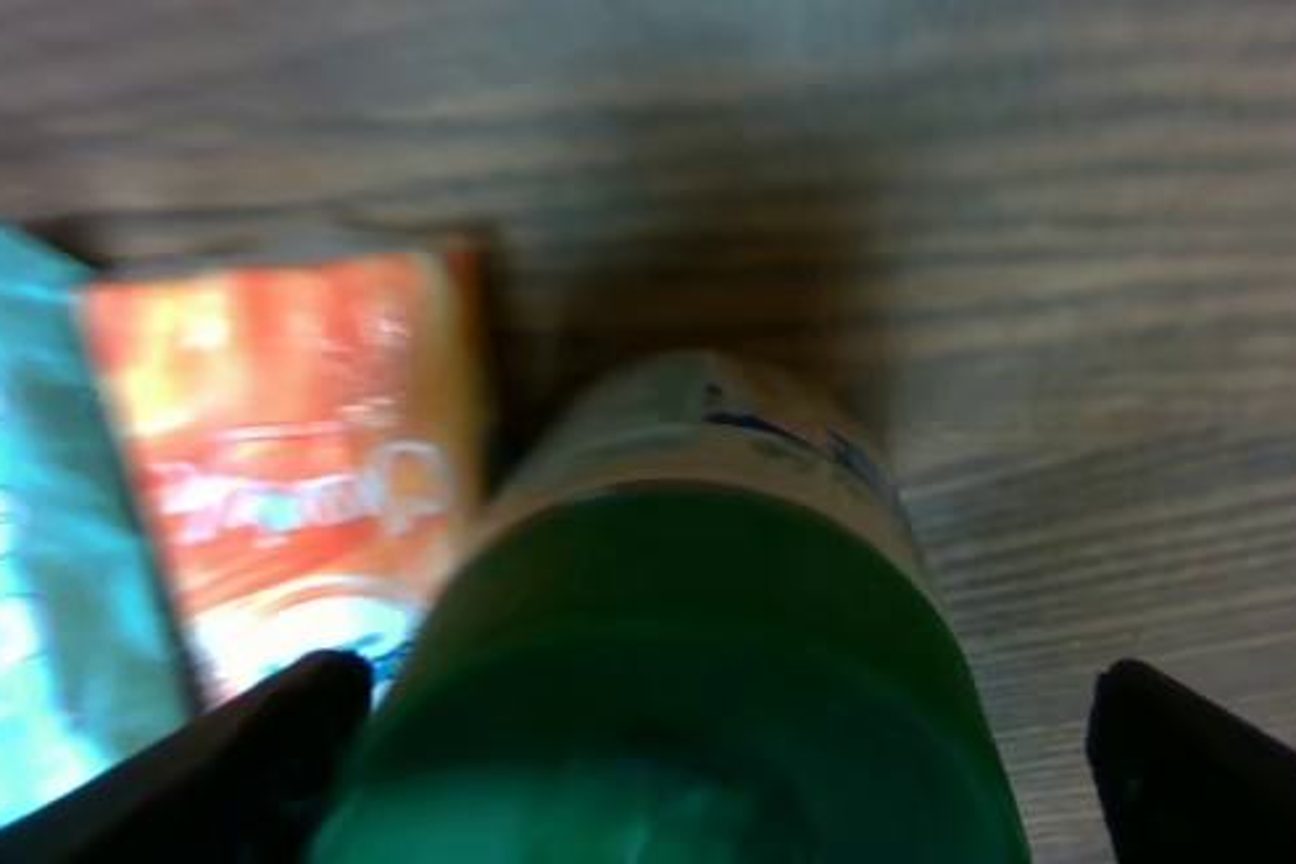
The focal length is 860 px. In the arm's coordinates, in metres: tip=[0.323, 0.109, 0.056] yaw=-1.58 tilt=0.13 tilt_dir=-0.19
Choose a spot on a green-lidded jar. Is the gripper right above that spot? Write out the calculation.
Green-lidded jar: pixel (680, 696)
Spot straight below the gripper: (728, 480)
Offset right in the picture ≈ -0.004 m
Offset up in the picture ≈ 0.021 m (measured parallel to the ground, though from here the point appears below the landing spot)
Picture right, in the arm's axes = (cos(yaw), sin(yaw)) = (cos(-1.58), sin(-1.58)) = (-0.009, -1.000)
Picture up, in the arm's axes = (-sin(yaw), cos(yaw)) = (1.000, -0.009)
Move = offset right × picture right + offset up × picture up = -0.004 × (-0.009, -1.000) + 0.021 × (1.000, -0.009) = (0.021, 0.004) m
New position = tip + move = (0.323, 0.109) + (0.021, 0.004) = (0.344, 0.113) m
Length of the move = √(0.021² + 0.004²) = 0.021 m
Lined up (within 0.02 m)? 0.021 ≥ 0.02, so no
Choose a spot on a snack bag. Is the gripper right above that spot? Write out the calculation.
Snack bag: pixel (296, 380)
Spot straight below the gripper: (728, 480)
Offset right in the picture ≈ -0.062 m
Offset up in the picture ≈ 0.026 m
Picture right, in the arm's axes = (cos(yaw), sin(yaw)) = (cos(-1.58), sin(-1.58)) = (-0.009, -1.000)
Picture up, in the arm's axes = (-sin(yaw), cos(yaw)) = (1.000, -0.009)
Move = offset right × picture right + offset up × picture up = -0.062 × (-0.009, -1.000) + 0.026 × (1.000, -0.009) = (0.027, 0.062) m
New position = tip + move = (0.323, 0.109) + (0.027, 0.062) = (0.350, 0.171) m
Length of the move = √(0.027² + 0.062²) = 0.068 m
Lined up (within 0.02 m)? 0.068 ≥ 0.02, so no
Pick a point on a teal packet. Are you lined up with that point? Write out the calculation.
Teal packet: pixel (43, 691)
Spot straight below the gripper: (728, 480)
Offset right in the picture ≈ -0.115 m
Offset up in the picture ≈ -0.029 m
Picture right, in the arm's axes = (cos(yaw), sin(yaw)) = (cos(-1.58), sin(-1.58)) = (-0.009, -1.000)
Picture up, in the arm's axes = (-sin(yaw), cos(yaw)) = (1.000, -0.009)
Move = offset right × picture right + offset up × picture up = -0.115 × (-0.009, -1.000) + (-0.029) × (1.000, -0.009) = (-0.028, 0.115) m
New position = tip + move = (0.323, 0.109) + (-0.028, 0.115) = (0.295, 0.224) m
Length of the move = √((-0.028)² + 0.115²) = 0.118 m
Lined up (within 0.02 m)? 0.118 ≥ 0.02, so no
